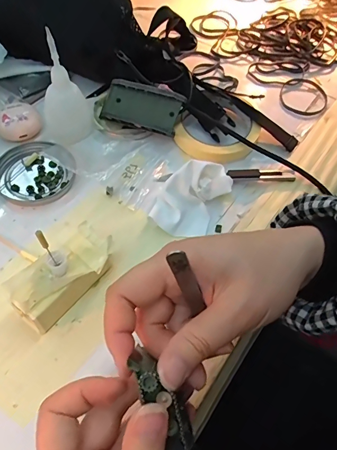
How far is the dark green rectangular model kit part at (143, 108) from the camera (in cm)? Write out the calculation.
Opposite edges: (106, 96), (178, 115)
True size ~ 8.1 cm
Apparent size = sqrt((178 - 106)**2 + (115 - 96)**2) = 74 px
Focal length ~ 360 px
Depth = focal length * true size / apparent size = 360 * 8.1 / 74 = 39.4 cm
